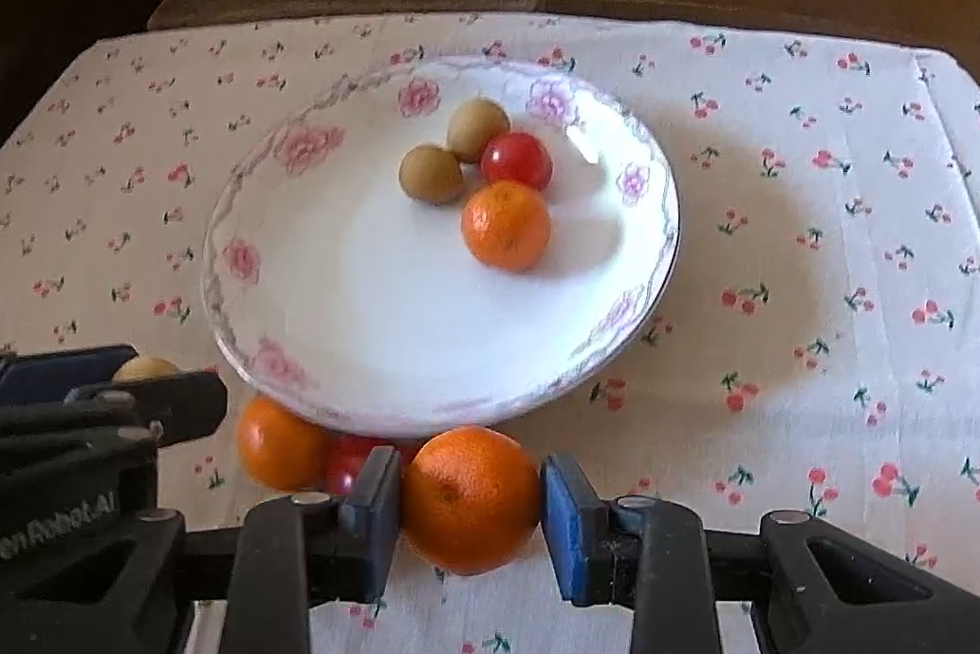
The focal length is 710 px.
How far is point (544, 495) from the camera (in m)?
0.132
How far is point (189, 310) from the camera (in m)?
0.291
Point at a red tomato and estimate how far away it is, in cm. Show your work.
Pixel: (516, 158)
Edge pixels: (484, 152), (552, 166)
Size in the image = √((552 - 484)² + (166 - 152)²) = 69 px
Physical size ≈ 2.8 cm
Distance from the camera = focal length × physical size / size in the image = 710 × 2.8 / 69 = 28.8 cm
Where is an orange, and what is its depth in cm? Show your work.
Pixel: (469, 489)
Edge pixels: (468, 426), (474, 573)
Size in the image = √((474 - 468)² + (573 - 426)²) = 147 px
Physical size ≈ 3.0 cm
Distance from the camera = focal length × physical size / size in the image = 710 × 3.0 / 147 = 14.5 cm
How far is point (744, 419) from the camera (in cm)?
23.2
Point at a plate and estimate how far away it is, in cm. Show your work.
Pixel: (347, 296)
Edge pixels: (203, 289), (677, 201)
Size in the image = √((677 - 203)² + (289 - 201)²) = 482 px
Physical size ≈ 18.0 cm
Distance from the camera = focal length × physical size / size in the image = 710 × 18.0 / 482 = 26.5 cm
